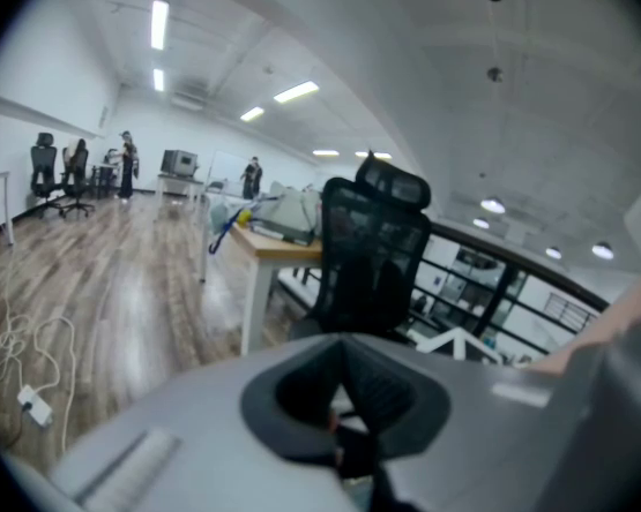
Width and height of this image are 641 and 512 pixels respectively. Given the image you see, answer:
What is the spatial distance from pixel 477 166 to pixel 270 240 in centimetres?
499.8

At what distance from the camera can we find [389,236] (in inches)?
25.18

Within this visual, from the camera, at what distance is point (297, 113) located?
141.10 inches

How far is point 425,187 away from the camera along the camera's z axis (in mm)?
618

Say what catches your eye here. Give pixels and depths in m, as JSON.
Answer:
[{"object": "chair", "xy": [365, 254], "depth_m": 0.608}]

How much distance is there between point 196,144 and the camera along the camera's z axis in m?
3.821

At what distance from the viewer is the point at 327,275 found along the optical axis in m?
0.559

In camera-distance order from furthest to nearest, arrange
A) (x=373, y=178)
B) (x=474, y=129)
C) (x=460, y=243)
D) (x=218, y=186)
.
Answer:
(x=218, y=186), (x=474, y=129), (x=460, y=243), (x=373, y=178)

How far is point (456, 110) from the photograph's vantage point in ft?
6.266

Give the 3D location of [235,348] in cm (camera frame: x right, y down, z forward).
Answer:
(-51.5, 55.4, 92.9)

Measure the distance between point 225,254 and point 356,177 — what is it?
207.7cm

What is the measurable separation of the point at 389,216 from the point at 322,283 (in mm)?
363

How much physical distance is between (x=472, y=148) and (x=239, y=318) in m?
4.841

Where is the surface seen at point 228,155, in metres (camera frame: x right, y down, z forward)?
(-2.761, -2.924, 4.381)

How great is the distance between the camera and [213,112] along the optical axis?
12.276ft

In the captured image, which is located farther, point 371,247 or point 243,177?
point 243,177

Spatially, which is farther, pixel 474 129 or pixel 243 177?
pixel 243 177

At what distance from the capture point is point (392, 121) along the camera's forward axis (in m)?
1.669
